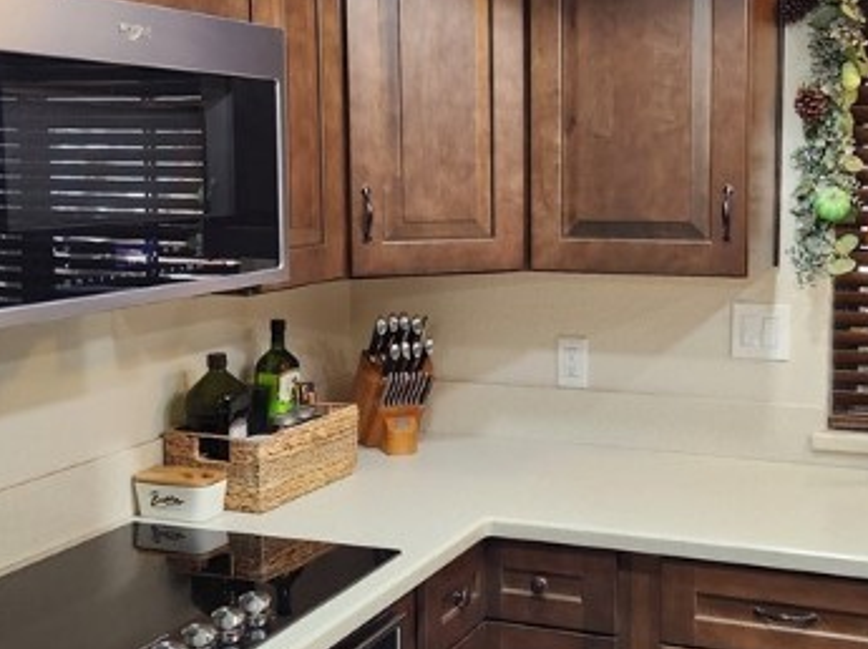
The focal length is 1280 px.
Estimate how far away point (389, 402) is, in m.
2.970
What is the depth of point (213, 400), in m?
2.528
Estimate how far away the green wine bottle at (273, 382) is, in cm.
276.4
